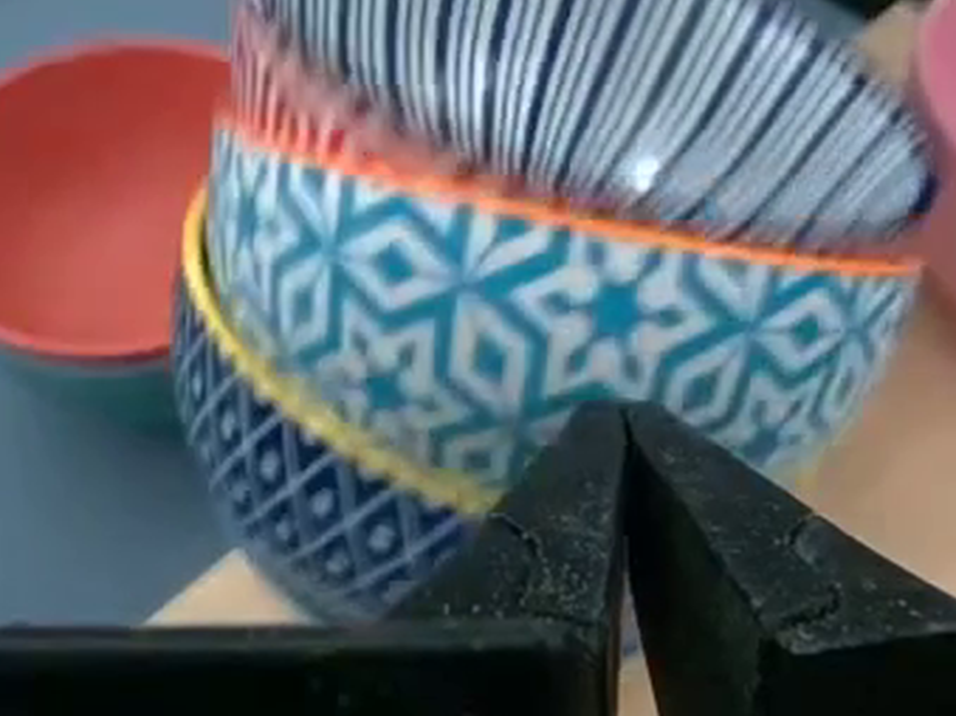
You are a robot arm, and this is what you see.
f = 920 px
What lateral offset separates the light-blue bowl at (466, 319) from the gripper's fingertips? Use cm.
Relative to the jaws, the side-to-side position of the light-blue bowl at (466, 319) is 1.8 cm left.
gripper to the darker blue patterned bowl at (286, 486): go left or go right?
For alignment with the darker blue patterned bowl at (286, 486), the direction of travel is left.
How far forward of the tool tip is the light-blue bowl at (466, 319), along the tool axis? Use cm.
Moving straight along its axis, the tool tip reaches the level of the light-blue bowl at (466, 319) after 0.6 cm.
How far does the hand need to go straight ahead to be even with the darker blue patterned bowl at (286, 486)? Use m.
In the gripper's forward direction, the gap from the tips to the darker blue patterned bowl at (286, 486) measures 0.012 m.
